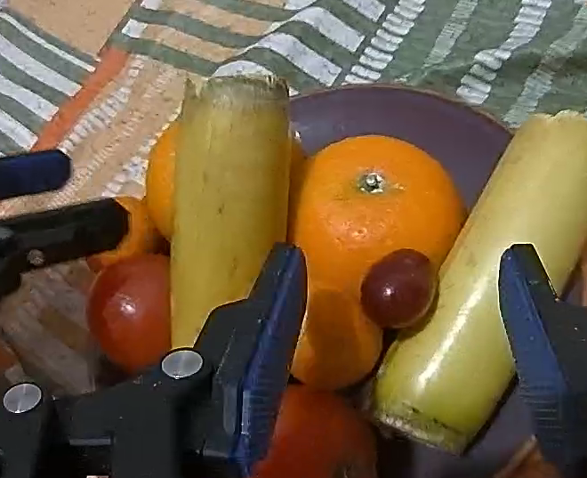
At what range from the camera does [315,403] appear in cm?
14.3

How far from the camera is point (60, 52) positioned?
1.198 ft

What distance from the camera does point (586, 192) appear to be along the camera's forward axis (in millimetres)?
145

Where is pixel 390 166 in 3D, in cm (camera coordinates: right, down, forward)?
(3.1, -2.3, 17.2)

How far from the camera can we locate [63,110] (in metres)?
0.35

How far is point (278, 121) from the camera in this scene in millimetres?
160

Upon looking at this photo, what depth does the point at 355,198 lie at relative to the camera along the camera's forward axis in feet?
0.56

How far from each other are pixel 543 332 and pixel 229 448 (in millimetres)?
54

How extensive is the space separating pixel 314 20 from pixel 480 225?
7.10 inches

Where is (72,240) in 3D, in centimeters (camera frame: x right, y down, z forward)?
(-7.3, 0.3, 17.1)

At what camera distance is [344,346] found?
147mm

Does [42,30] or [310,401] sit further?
[42,30]

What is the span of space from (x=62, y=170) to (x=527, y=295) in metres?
0.20

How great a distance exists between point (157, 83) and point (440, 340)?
0.26 metres

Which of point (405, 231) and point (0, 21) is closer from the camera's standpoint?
point (405, 231)

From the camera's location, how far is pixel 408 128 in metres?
0.22

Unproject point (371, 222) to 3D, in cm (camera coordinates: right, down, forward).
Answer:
(2.4, -0.5, 16.6)

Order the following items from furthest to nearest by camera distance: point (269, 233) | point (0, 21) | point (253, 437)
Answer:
point (0, 21)
point (269, 233)
point (253, 437)

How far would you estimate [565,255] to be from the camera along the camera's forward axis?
14.5 cm

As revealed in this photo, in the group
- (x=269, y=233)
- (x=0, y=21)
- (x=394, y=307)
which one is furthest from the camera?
(x=0, y=21)

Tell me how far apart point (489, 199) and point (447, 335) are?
0.04 meters

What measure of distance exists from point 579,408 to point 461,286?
80 mm

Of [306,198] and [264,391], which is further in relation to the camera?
[306,198]
